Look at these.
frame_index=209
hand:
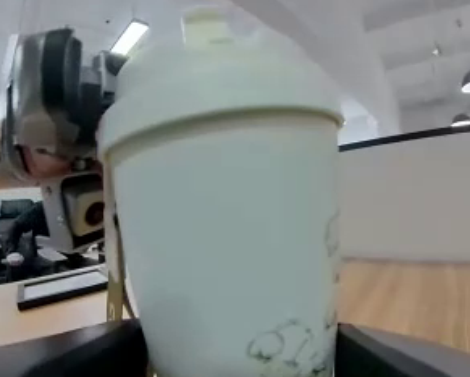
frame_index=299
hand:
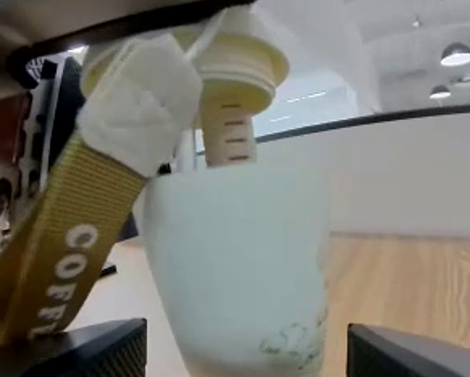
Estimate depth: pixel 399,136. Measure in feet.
1.4

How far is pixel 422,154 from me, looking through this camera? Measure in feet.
1.4

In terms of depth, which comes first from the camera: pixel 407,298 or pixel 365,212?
pixel 407,298

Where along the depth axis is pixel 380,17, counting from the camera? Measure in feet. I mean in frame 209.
10.9

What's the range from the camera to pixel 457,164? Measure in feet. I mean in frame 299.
1.2

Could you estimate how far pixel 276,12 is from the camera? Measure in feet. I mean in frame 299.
5.8

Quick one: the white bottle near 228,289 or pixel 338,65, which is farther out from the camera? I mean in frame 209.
pixel 338,65

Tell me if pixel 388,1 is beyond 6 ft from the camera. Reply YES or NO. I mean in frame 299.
YES.

